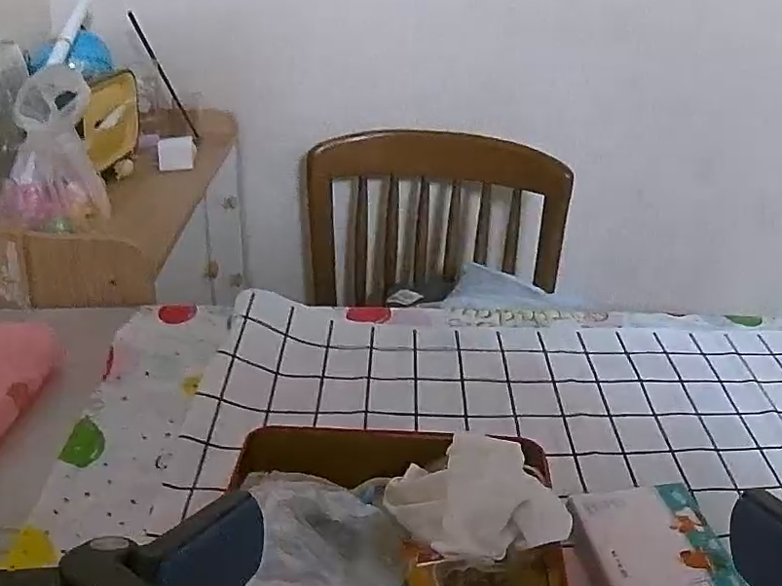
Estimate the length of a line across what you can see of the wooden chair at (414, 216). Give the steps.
Physical span ~ 46.0 cm
Edges: (303, 222), (569, 208)
Apparent span = sqrt((569 - 303)**2 + (222 - 208)**2) = 266 px
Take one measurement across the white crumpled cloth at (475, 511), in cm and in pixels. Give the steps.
Physical span ~ 6.2 cm
Edges: (430, 548), (528, 469)
Apparent span = sqrt((528 - 430)**2 + (548 - 469)**2) = 126 px
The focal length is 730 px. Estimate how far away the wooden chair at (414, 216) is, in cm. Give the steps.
Distance from the camera = focal length * physical span / apparent span = 730 * 46.0 / 266 = 126.2 cm
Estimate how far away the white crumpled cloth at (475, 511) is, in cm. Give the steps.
Distance from the camera = focal length * physical span / apparent span = 730 * 6.2 / 126 = 35.9 cm
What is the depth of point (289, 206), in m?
1.295
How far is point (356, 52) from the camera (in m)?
1.187
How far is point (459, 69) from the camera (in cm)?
123.2
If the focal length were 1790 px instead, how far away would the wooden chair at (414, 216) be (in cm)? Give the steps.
Distance from the camera = focal length * physical span / apparent span = 1790 * 46.0 / 266 = 309.5 cm
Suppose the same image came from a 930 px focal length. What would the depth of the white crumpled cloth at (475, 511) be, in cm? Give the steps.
Distance from the camera = focal length * physical span / apparent span = 930 * 6.2 / 126 = 45.8 cm
